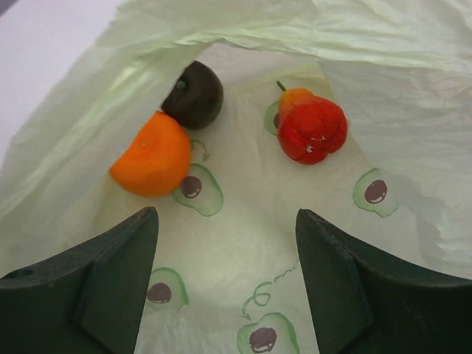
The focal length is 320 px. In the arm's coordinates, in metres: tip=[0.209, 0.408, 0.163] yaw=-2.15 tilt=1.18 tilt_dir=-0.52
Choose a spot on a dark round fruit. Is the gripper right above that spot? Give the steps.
Dark round fruit: at (195, 94)
Spot straight below the gripper: (252, 244)
Offset right in the image ≈ -0.044 m
Offset up in the image ≈ 0.127 m
Image right, in the arm's axes = (cos(yaw), sin(yaw)) = (cos(-2.15), sin(-2.15)) = (-0.547, -0.837)
Image up, in the arm's axes = (-sin(yaw), cos(yaw)) = (0.837, -0.547)
Move = offset right · image right + offset up · image up = -0.044 · (-0.547, -0.837) + 0.127 · (0.837, -0.547) = (0.130, -0.033) m
New position = tip + move = (0.209, 0.408) + (0.130, -0.033) = (0.339, 0.375) m
Distance to move = √(0.130² + (-0.033)²) = 0.134 m
Lined up (within 0.02 m)? 0.134 ≥ 0.02, so no
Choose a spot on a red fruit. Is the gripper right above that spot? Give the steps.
Red fruit: at (311, 129)
Spot straight below the gripper: (252, 244)
Offset right in the image ≈ 0.056 m
Offset up in the image ≈ 0.093 m
Image right, in the arm's axes = (cos(yaw), sin(yaw)) = (cos(-2.15), sin(-2.15)) = (-0.547, -0.837)
Image up, in the arm's axes = (-sin(yaw), cos(yaw)) = (0.837, -0.547)
Move = offset right · image right + offset up · image up = 0.056 · (-0.547, -0.837) + 0.093 · (0.837, -0.547) = (0.047, -0.098) m
New position = tip + move = (0.209, 0.408) + (0.047, -0.098) = (0.256, 0.310) m
Distance to move = √(0.047² + (-0.098)²) = 0.109 m
Lined up (within 0.02 m)? 0.109 ≥ 0.02, so no
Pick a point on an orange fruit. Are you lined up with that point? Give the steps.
Orange fruit: at (152, 156)
Spot straight below the gripper: (252, 244)
Offset right in the image ≈ -0.078 m
Offset up in the image ≈ 0.068 m
Image right, in the arm's axes = (cos(yaw), sin(yaw)) = (cos(-2.15), sin(-2.15)) = (-0.547, -0.837)
Image up, in the arm's axes = (-sin(yaw), cos(yaw)) = (0.837, -0.547)
Move = offset right · image right + offset up · image up = -0.078 · (-0.547, -0.837) + 0.068 · (0.837, -0.547) = (0.100, 0.028) m
New position = tip + move = (0.209, 0.408) + (0.100, 0.028) = (0.309, 0.436) m
Distance to move = √(0.100² + 0.028²) = 0.104 m
Lined up (within 0.02 m)? 0.104 ≥ 0.02, so no
